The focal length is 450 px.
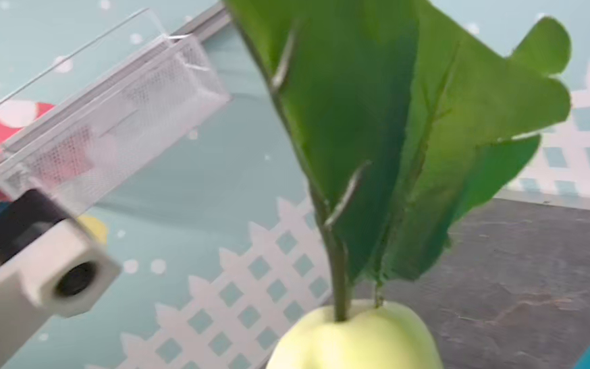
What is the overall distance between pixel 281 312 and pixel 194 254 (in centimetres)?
17.7

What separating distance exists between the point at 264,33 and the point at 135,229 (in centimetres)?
67.4

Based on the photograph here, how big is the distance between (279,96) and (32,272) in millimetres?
179

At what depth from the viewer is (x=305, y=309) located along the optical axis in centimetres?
79.4

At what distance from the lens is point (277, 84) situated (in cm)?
6.5

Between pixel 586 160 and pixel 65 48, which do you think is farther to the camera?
pixel 65 48

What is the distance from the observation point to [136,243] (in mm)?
694

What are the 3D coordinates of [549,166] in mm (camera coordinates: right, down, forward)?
(341, -22, 575)

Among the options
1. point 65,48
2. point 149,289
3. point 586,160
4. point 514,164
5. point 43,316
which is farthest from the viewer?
point 149,289

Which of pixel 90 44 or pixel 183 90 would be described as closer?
pixel 183 90

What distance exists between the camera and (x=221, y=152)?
0.731 meters

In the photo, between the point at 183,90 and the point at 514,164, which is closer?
the point at 514,164

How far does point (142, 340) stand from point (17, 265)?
54.8 centimetres

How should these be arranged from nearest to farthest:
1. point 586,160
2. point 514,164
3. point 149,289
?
point 514,164 < point 586,160 < point 149,289

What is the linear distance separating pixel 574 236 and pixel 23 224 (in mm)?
513

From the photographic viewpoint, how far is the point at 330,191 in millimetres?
71

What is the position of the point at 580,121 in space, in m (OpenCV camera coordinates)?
(0.331, -0.068, 0.496)

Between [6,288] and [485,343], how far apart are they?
1.361 ft

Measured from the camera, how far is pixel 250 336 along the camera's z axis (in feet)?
2.496

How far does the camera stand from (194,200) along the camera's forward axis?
0.720 meters

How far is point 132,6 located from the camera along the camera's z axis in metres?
0.682

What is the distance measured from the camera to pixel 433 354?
7.9cm

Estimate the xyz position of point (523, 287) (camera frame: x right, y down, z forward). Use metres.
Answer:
(0.252, 0.106, 0.470)
